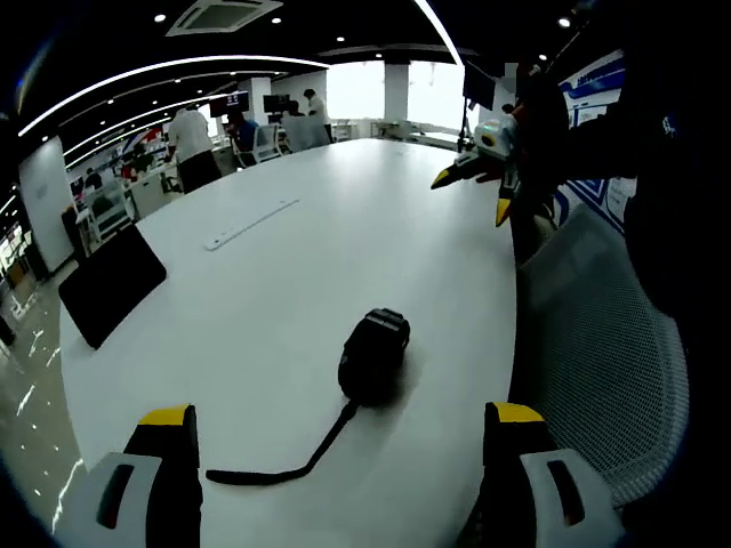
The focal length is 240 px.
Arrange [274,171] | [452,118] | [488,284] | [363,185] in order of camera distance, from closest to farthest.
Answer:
[488,284]
[363,185]
[274,171]
[452,118]

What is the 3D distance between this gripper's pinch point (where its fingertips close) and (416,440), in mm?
139

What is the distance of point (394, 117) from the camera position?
4630mm

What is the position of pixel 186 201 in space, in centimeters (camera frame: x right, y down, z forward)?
(-65.2, -34.1, 74.4)

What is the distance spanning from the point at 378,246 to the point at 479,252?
0.201 m

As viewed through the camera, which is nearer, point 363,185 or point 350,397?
point 350,397

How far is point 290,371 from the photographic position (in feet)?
0.862

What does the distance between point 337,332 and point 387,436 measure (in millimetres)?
143

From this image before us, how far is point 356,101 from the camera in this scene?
15.282ft

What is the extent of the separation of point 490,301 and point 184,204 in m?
0.993

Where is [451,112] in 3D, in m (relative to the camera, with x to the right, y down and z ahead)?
(2.146, -3.840, 3.940)

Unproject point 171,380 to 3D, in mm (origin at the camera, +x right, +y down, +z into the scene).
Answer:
(-242, 123, 240)

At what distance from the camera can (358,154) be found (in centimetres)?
105.7

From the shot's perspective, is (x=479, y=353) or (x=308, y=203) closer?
(x=479, y=353)

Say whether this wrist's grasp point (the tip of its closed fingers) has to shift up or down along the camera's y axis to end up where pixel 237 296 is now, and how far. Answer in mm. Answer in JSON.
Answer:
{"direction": "up", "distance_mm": 46}

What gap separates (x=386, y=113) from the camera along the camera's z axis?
182.19 inches

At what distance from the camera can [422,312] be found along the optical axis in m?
0.324

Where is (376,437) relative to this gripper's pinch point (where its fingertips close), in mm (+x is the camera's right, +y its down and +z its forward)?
(19, 88, 91)

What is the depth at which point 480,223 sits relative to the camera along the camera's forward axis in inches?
20.59

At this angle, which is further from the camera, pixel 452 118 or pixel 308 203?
pixel 452 118

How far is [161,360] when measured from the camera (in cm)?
26.0

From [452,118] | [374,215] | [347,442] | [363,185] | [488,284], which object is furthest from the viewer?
[452,118]

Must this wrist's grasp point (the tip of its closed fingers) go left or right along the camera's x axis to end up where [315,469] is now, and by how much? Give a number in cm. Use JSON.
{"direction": "left", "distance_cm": 3.9}

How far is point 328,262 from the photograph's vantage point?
41.1cm

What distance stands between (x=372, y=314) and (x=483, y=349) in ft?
0.554

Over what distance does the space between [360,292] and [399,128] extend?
5.214 metres

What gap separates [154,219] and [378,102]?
5821 mm
